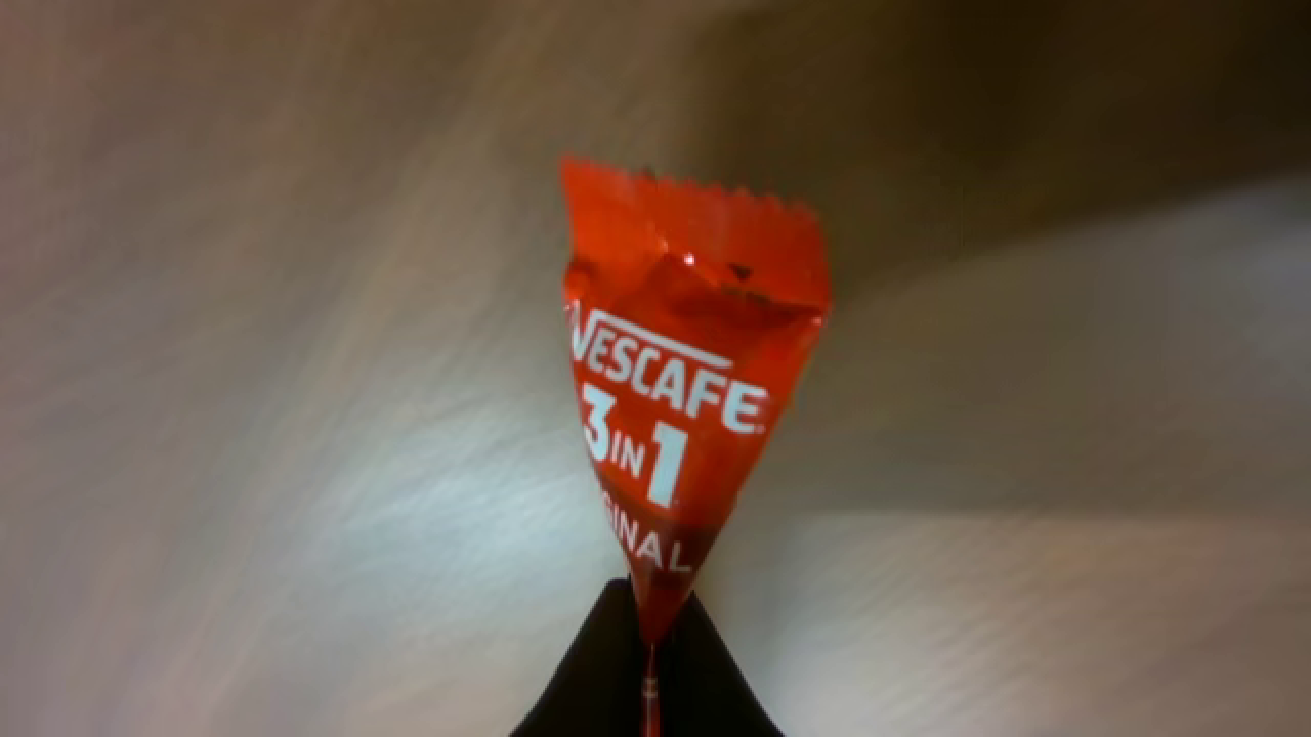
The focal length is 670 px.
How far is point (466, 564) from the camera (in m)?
0.134
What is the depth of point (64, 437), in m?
0.157
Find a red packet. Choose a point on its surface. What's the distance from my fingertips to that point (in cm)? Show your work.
Where the fingertips would meet: at (648, 609), depth ~ 9.5 cm
Red packet: at (699, 297), depth ~ 7.1 cm
Forward = object depth - fingertip depth = 7.1 - 9.5 = -2.4 cm
Right of the fingertips ~ 0.6 cm
Down from the fingertips ~ -4.2 cm
Distance = sqrt(forward**2 + right**2 + down**2) = sqrt((-2.4)**2 + 0.6**2 + (-4.2)**2) = 4.9 cm
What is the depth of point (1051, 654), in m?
0.105
